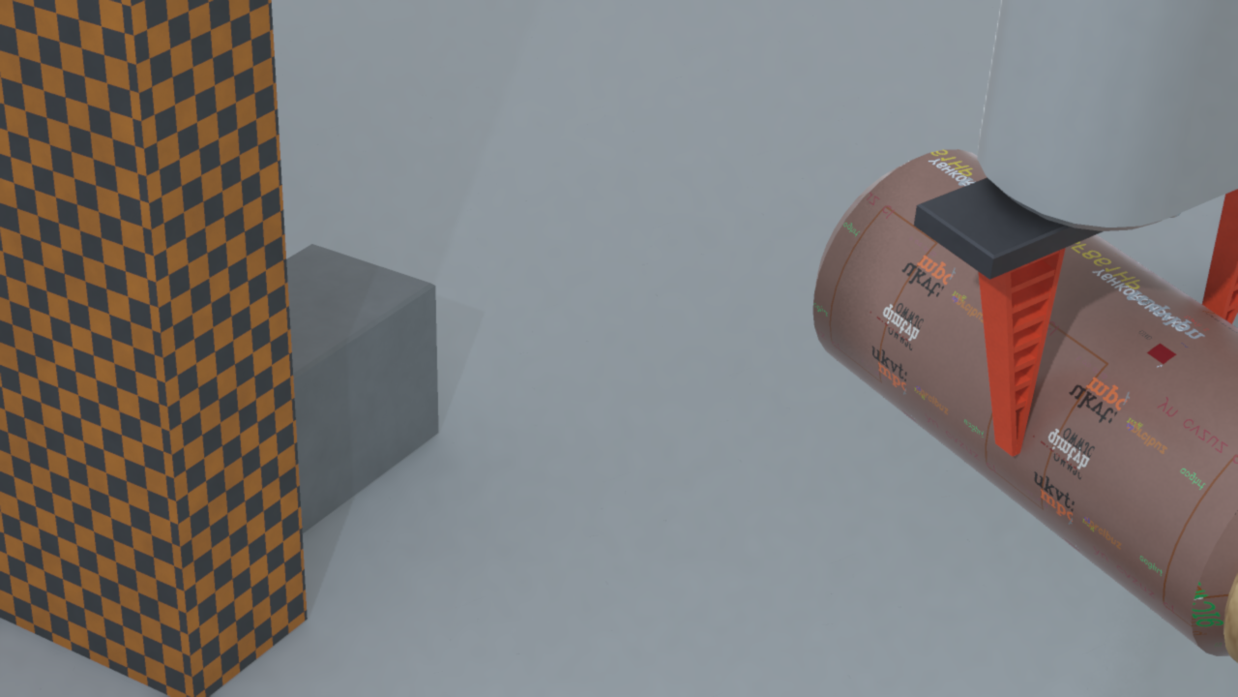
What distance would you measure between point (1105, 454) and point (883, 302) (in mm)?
72

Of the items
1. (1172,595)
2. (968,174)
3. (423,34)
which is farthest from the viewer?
(423,34)

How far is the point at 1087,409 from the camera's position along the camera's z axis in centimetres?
49.5

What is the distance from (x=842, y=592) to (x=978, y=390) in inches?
75.42

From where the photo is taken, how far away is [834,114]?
3501mm

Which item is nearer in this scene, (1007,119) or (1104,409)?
(1007,119)

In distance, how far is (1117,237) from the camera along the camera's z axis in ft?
10.350

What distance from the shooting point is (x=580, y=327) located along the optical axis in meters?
2.898

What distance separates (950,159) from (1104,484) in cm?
10.1

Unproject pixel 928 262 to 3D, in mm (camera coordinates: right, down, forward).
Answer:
(73, -20, 530)

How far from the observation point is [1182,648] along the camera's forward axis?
233.8 cm

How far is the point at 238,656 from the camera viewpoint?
225.2 centimetres

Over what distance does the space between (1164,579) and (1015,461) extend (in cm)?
4.6

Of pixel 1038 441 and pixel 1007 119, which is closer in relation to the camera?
pixel 1007 119

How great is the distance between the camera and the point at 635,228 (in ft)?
10.319

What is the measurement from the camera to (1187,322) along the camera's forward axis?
19.73 inches

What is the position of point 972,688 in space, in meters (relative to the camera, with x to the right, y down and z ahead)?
(0.357, 0.343, 2.271)

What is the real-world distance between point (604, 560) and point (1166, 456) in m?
1.985

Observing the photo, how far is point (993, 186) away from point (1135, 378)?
0.058 metres

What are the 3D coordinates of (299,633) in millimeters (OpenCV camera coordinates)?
(-330, 294, 2326)

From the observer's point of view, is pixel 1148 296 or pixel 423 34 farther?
pixel 423 34

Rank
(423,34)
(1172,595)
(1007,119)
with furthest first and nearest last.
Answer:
(423,34) → (1172,595) → (1007,119)

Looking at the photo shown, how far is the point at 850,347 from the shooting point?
21.71 inches
